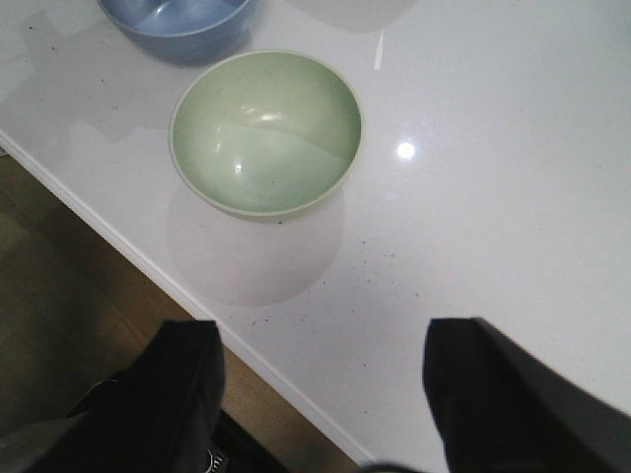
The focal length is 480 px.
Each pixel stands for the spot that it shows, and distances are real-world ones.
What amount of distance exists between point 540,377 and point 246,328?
27.5cm

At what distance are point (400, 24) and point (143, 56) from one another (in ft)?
0.77

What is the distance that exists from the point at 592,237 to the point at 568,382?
322mm

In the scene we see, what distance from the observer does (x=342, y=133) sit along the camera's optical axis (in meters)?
0.35

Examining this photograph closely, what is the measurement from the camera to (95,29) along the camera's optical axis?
450mm

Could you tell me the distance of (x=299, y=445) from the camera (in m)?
0.94

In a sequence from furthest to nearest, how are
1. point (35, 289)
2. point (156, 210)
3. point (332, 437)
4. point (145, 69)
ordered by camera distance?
point (35, 289) → point (145, 69) → point (156, 210) → point (332, 437)

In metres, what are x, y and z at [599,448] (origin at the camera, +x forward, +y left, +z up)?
(0.067, -0.039, -0.031)

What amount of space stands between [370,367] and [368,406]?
0.03m

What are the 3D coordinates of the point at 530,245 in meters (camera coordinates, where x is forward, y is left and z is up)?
(0.360, -0.161, -0.015)

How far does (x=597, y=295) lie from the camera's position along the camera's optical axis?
0.34m

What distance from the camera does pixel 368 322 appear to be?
1.118 feet

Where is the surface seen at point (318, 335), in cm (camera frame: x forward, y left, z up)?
(33.8, -0.5, -7.7)

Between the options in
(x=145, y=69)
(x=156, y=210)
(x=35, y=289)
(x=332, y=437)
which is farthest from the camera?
(x=35, y=289)

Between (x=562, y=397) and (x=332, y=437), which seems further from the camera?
(x=332, y=437)

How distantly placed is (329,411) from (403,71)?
0.935ft

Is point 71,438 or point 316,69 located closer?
point 71,438

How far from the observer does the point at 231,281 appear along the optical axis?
1.162 ft

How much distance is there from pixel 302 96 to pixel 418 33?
0.15 metres

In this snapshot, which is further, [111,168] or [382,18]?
[382,18]

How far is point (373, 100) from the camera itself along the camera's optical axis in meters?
0.41

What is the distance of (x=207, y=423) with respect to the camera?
3.85 inches

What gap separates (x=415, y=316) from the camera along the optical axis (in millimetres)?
341
